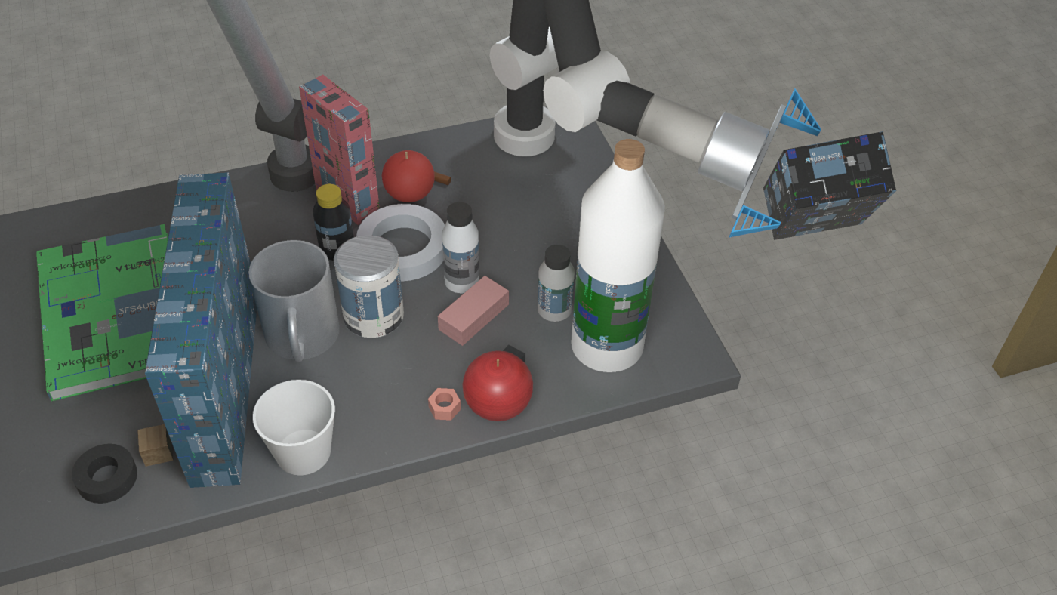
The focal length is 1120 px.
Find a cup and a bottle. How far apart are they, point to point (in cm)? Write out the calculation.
Cup: at (296, 423), depth ~ 125.3 cm
Bottle: at (617, 262), depth ~ 118.6 cm
Difference in the image plane ~ 39.7 cm
Depth difference = 125.3 - 118.6 = 6.7 cm
Total distance = sqrt(difference in the image plane**2 + depth difference**2) = sqrt(39.7**2 + 6.7**2) = 40.3 cm
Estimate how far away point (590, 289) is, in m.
1.236
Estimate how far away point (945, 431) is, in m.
2.110
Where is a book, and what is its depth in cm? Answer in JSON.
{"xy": [99, 309], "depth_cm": 135.3}
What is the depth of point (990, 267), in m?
2.393
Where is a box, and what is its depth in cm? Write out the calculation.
Location: (340, 144)
Edge pixels: (330, 80), (354, 221)
Size in the image = sqrt((354 - 330)**2 + (221 - 80)**2) = 143 px
True size ~ 19.0 cm
Depth = focal length * true size / size in the image = 1120 * 19.0 / 143 = 148.8 cm
